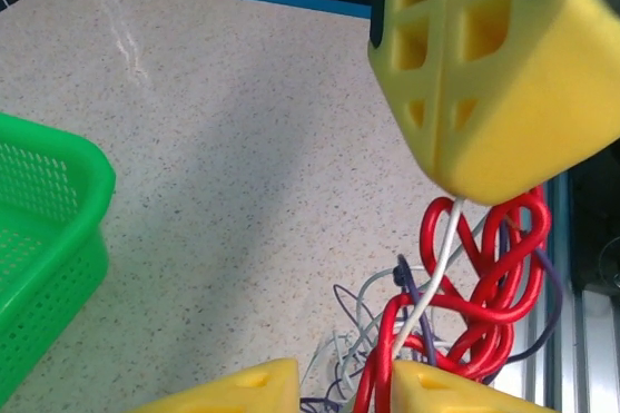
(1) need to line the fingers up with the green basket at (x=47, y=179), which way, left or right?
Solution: Left
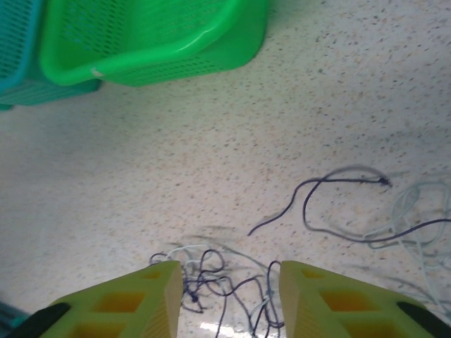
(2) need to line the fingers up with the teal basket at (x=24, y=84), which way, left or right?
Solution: Left
